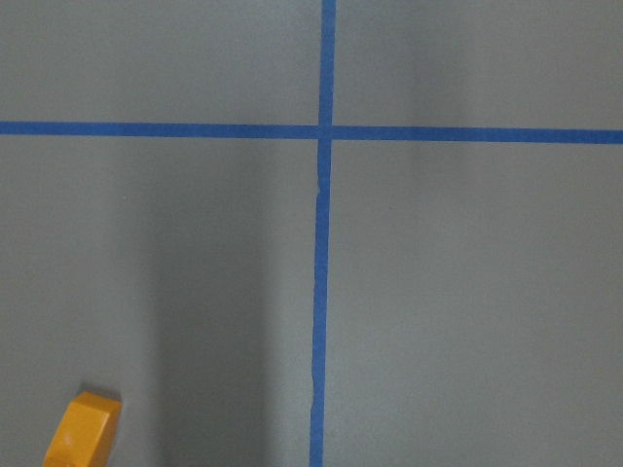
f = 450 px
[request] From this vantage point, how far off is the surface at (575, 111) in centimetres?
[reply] The surface at (575, 111) sits about 32.0 cm away.
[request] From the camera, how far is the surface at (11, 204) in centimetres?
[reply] Its depth is about 33.9 cm.
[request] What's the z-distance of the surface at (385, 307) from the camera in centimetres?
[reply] The surface at (385, 307) sits about 33.2 cm away.
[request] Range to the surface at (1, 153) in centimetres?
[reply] Its depth is about 33.7 cm.
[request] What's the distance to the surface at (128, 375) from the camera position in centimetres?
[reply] Around 34.3 cm.
